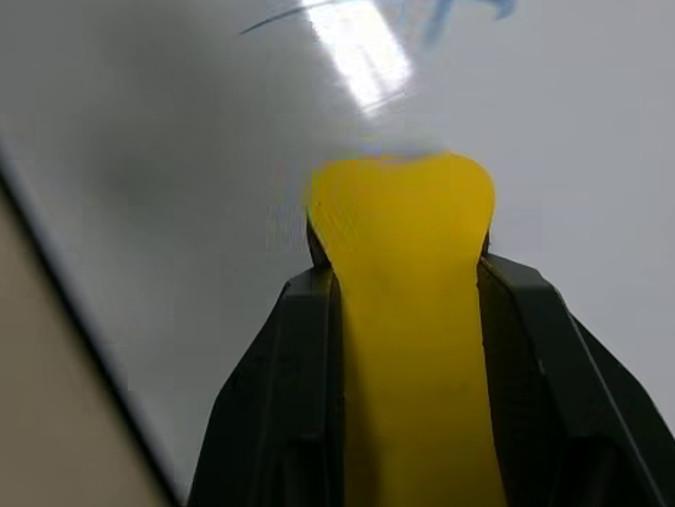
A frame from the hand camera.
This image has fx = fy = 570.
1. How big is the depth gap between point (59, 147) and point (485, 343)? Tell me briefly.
Around 0.044m, I think.
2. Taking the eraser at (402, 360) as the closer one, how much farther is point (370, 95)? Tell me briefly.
Estimated 0.042m.
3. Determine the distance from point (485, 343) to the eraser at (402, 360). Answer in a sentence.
The distance is about 0.013m.
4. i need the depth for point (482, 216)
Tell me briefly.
Around 0.096m.
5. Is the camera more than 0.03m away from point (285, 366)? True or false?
True
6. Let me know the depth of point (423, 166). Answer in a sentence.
Point (423, 166) sits about 0.098m away.
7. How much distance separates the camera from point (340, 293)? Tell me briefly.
Somewhere near 0.091m.
